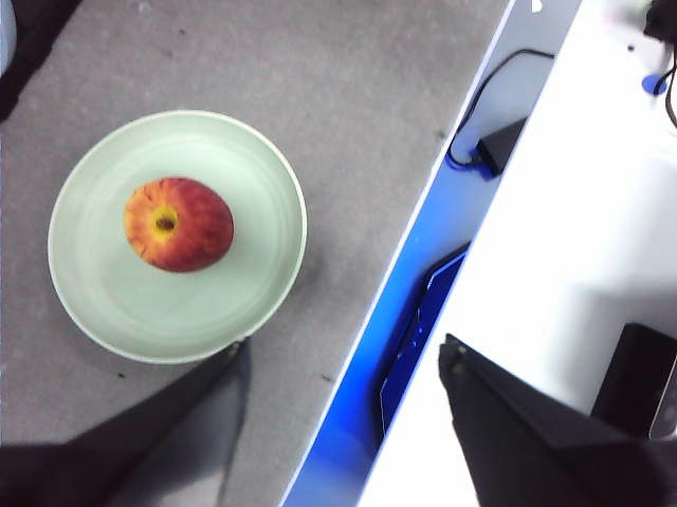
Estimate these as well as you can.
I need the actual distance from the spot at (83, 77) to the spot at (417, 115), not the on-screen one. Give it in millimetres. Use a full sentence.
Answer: distance from the spot at (83, 77) to the spot at (417, 115) is roughly 295 millimeters
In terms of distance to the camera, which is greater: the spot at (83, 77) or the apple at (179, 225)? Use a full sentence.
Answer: Out of the spot at (83, 77) and the apple at (179, 225), the one further from the camera is the spot at (83, 77).
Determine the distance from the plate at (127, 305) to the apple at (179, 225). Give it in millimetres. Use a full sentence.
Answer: The 3D distance between the plate at (127, 305) and the apple at (179, 225) comes to 97 millimeters.
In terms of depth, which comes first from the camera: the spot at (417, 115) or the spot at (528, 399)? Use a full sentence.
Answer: Between the spot at (417, 115) and the spot at (528, 399), the lens is nearest to the spot at (528, 399).
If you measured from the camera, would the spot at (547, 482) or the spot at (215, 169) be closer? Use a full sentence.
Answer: Of the spot at (547, 482) and the spot at (215, 169), nearest the camera position is the spot at (547, 482).
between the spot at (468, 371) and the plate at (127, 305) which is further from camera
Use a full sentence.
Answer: Of the spot at (468, 371) and the plate at (127, 305), the more remote from the camera is the plate at (127, 305).
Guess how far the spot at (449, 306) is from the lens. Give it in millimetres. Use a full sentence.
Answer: The range from the camera to the spot at (449, 306) is 366 millimeters.
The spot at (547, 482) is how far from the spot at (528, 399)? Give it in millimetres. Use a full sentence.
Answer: Between the spot at (528, 399) and the spot at (547, 482), the distance is 18 millimeters.
